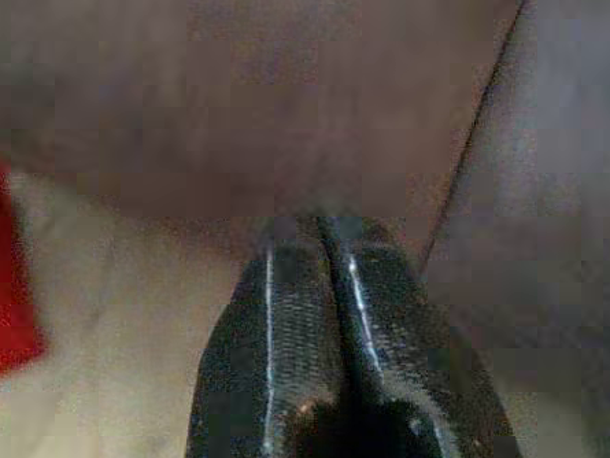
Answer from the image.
pixel <605, 231> range from camera	289 millimetres
pixel <595, 173> range from camera	293 millimetres
pixel <448, 252> range from camera	330 millimetres
pixel <121, 309> range from camera	801 millimetres
pixel <465, 141> range from camera	323 millimetres
pixel <261, 109> range from camera	348 millimetres
depth of pixel <132, 61>	369 millimetres
line length pixel <465, 141> to pixel <132, 61>	224 millimetres
